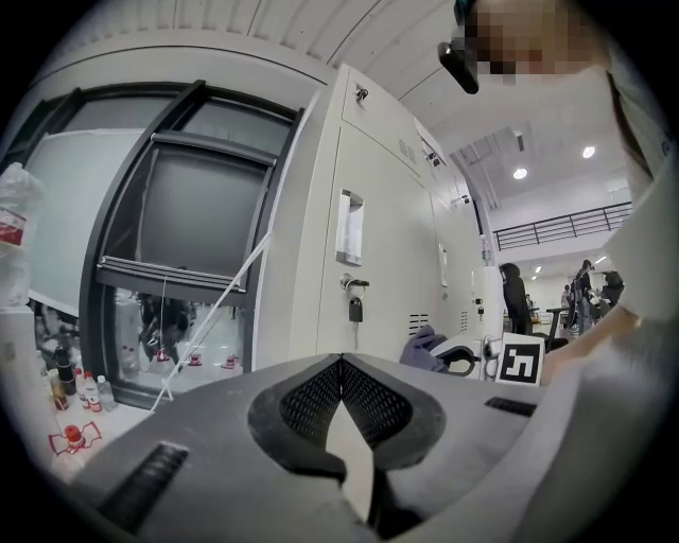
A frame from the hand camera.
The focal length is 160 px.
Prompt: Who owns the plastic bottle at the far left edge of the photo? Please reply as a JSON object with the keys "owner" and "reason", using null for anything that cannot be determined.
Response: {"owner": null, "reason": "The photo does not show who owns the bottle."}

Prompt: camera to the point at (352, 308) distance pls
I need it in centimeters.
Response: 16.5 centimeters.

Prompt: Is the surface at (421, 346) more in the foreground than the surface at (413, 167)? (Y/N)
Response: Y.

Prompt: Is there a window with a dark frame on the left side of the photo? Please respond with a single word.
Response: Yes

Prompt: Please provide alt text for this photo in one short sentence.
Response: A fisheye view from a gripper shows pale metal lockers beside a dark-framed window in an indoor space.

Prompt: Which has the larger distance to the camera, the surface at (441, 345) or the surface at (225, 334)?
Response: The surface at (225, 334).

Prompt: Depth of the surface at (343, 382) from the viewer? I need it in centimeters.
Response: 9.6 centimeters.

